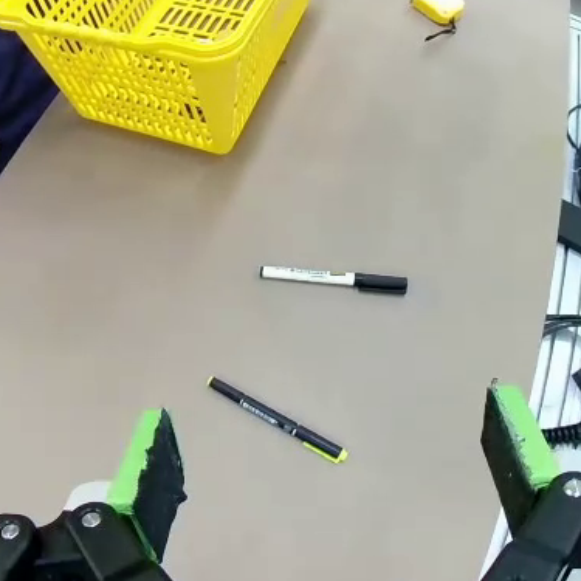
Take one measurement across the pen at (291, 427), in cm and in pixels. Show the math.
True size ~ 13.5 cm
Endpoints: (208, 379), (345, 459)
Size in pixels = sqrt((345 - 208)**2 + (459 - 379)**2) = 159 px
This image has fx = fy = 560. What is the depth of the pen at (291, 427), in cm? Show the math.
Depth = focal length * true size / size in pixels = 560 * 13.5 / 159 = 47.5 cm
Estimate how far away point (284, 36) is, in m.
0.600
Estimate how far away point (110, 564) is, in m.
0.081
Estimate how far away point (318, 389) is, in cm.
47.5
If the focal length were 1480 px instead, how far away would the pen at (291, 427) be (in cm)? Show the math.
Depth = focal length * true size / size in pixels = 1480 * 13.5 / 159 = 125.7 cm
